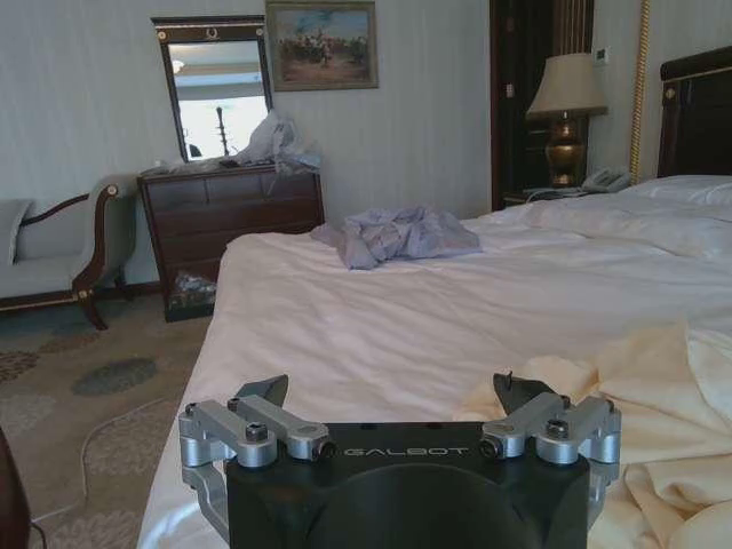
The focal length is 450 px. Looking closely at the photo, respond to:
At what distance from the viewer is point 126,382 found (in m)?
2.004

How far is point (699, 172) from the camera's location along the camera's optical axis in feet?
6.710

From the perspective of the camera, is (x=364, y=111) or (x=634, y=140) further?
(x=364, y=111)

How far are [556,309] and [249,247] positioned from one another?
1.018m

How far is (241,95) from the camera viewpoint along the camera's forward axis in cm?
323.6

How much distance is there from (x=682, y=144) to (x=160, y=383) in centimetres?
263.0

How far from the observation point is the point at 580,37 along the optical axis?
2.662 metres

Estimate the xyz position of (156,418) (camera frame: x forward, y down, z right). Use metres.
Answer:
(1.698, 0.522, -0.804)

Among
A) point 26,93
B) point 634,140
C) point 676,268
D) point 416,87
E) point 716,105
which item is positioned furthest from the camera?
point 416,87

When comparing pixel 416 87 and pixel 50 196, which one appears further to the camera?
pixel 416 87

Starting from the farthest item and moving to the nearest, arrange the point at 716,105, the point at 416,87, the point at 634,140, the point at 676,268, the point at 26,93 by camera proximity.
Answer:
1. the point at 416,87
2. the point at 26,93
3. the point at 634,140
4. the point at 716,105
5. the point at 676,268

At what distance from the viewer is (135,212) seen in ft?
10.562

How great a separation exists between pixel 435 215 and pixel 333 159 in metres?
2.385

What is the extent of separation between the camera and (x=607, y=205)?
1.553 metres

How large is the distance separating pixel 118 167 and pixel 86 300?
3.504 ft

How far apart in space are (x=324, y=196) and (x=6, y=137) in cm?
217.1

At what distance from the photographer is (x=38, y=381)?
2078 millimetres

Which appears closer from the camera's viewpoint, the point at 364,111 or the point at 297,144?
the point at 297,144

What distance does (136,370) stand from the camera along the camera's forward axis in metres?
2.114

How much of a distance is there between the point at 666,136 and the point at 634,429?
2341mm

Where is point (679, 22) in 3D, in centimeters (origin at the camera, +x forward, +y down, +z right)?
(208.0, -119.9, 144.6)

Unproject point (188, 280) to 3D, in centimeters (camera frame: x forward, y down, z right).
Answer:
(299.6, 0.3, -120.0)

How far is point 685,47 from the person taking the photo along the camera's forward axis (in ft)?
6.778
